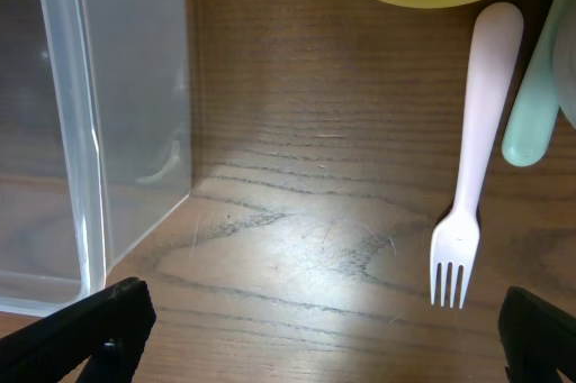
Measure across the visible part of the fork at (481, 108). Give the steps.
Actual size ≈ 16.8 cm
Opposite edges: (442, 306), (503, 2)
Size in pixels = sqrt((503 - 442)^2 + (306 - 2)^2) = 310 px
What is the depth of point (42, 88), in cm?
21.4
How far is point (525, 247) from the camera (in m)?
0.20
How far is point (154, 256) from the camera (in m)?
0.24
